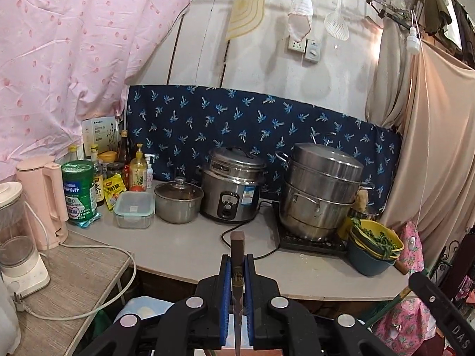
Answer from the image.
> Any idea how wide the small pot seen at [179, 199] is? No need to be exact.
17 cm.
